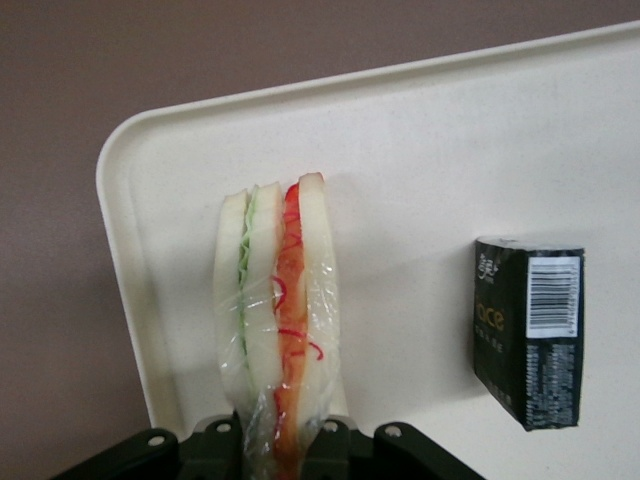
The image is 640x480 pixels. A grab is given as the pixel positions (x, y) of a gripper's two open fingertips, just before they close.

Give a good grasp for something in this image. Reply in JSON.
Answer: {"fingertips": [[441, 303], [588, 326]]}

